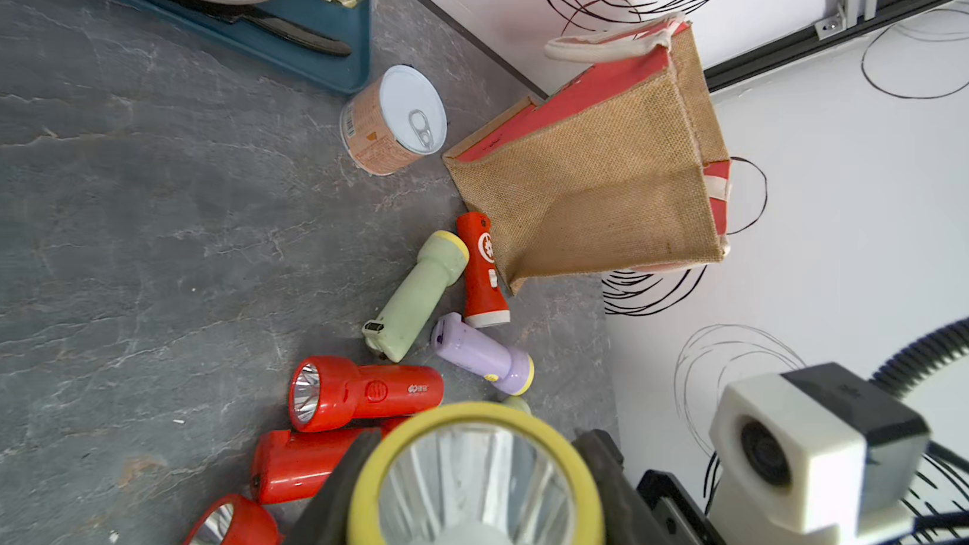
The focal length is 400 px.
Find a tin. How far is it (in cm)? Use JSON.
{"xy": [395, 120], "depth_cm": 32.7}
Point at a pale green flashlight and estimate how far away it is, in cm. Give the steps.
Pixel: (421, 291)
Opposite edges: (376, 352), (457, 236)
Size in the image = sqrt((457 - 376)^2 + (352 - 236)^2) = 141 px
True size: about 12.0 cm
Distance = focal length * true size / size in the image = 400 * 12.0 / 141 = 34.0 cm
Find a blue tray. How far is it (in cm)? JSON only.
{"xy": [359, 22], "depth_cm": 39.1}
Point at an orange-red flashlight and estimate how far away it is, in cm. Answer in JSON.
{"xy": [485, 268], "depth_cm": 41.9}
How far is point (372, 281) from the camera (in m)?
0.352
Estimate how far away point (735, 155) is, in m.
0.663
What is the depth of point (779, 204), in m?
0.612
